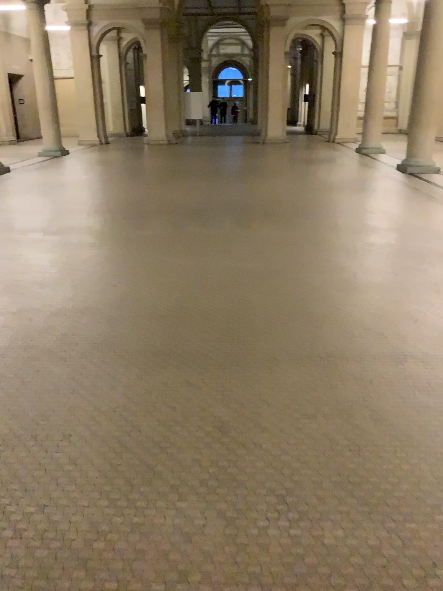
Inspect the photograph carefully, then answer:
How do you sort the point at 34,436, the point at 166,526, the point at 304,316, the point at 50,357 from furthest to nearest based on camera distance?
1. the point at 304,316
2. the point at 50,357
3. the point at 34,436
4. the point at 166,526

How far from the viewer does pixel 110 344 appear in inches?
127

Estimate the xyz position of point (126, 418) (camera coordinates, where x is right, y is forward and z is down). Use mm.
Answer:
(-469, 2451, 645)

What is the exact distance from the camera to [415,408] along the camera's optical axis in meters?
2.51

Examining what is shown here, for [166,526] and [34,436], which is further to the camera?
[34,436]

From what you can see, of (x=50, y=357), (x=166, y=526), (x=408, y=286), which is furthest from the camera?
(x=408, y=286)

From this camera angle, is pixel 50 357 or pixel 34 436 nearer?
pixel 34 436

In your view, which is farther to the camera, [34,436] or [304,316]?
[304,316]

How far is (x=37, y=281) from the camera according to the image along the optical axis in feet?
14.2

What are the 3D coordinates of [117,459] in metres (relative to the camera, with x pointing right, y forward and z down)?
(-0.45, 2.16, 0.75)

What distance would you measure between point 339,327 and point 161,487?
1858 mm

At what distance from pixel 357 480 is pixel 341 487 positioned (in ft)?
0.28

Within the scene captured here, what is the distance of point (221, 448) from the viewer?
2234mm

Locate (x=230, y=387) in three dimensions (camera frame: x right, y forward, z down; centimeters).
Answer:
(6, 272, 55)

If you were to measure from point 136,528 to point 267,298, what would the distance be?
2.38m

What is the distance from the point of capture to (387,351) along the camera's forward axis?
3.11m

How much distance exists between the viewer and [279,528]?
1813mm

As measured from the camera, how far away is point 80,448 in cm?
224

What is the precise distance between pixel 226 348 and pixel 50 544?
163cm

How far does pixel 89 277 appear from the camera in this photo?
442cm

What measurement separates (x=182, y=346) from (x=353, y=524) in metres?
1.64

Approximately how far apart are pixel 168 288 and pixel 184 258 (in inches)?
31.1

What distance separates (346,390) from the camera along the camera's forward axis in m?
2.67
